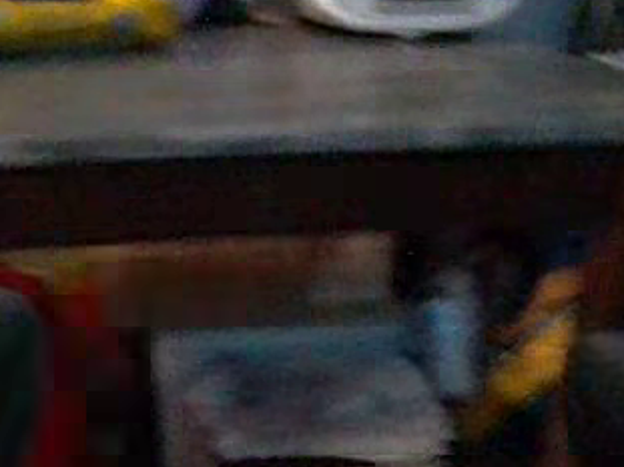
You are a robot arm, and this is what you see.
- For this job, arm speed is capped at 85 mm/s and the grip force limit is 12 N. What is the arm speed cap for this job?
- The arm speed is capped at 85 mm/s.
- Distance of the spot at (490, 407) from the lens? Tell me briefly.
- Looks like 1143 millimeters.
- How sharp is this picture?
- Very blurry and dim
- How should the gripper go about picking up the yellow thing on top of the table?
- Approach it slowly from above and grip it gently, since the blur hides what it is made of.
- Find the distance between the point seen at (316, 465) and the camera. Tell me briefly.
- About 984 millimeters.
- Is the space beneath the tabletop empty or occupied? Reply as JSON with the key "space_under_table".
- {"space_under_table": "occupied"}
